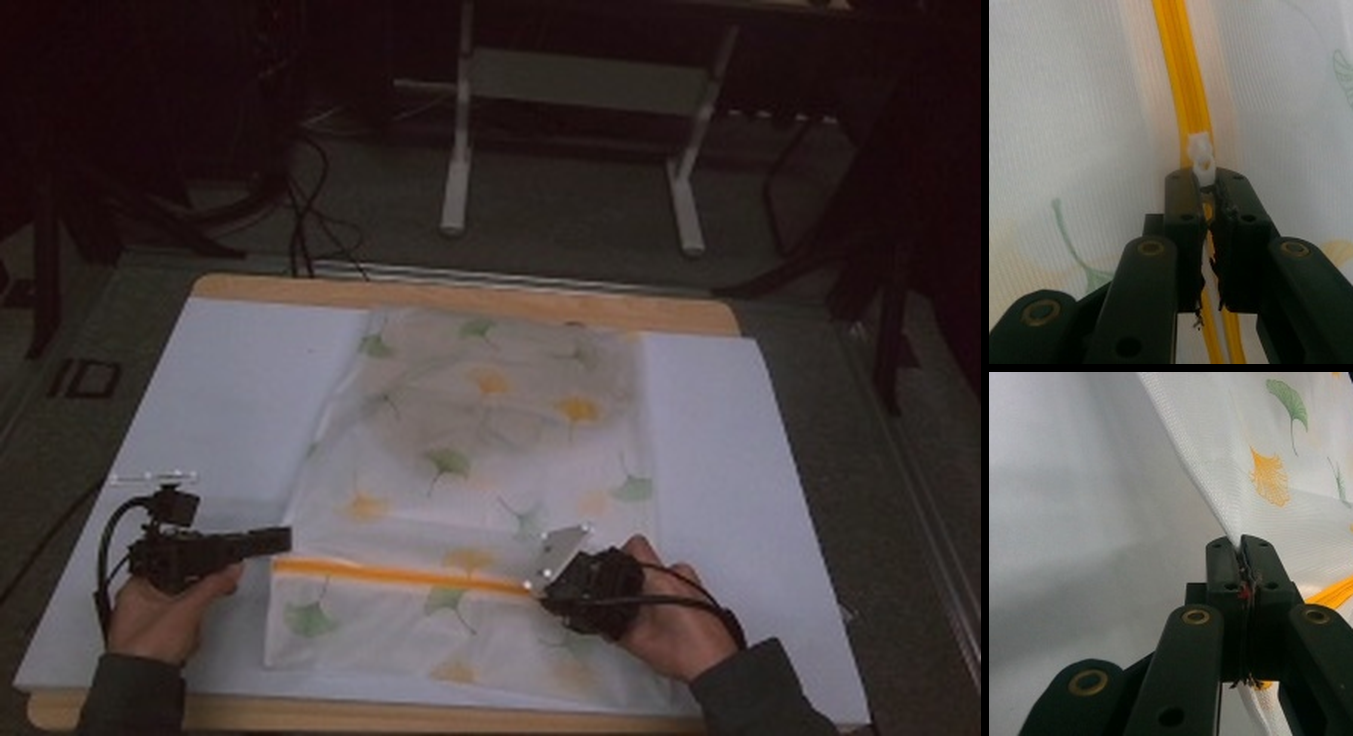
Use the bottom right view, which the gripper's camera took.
The spot at pixel (1120, 538) lies at roughly 154 millimetres from the camera.
The spot at pixel (1115, 574) lies at roughly 147 millimetres from the camera.
The spot at pixel (1205, 657) lies at roughly 61 millimetres from the camera.
The spot at pixel (1214, 619) lies at roughly 73 millimetres from the camera.
The spot at pixel (994, 556) lies at roughly 121 millimetres from the camera.
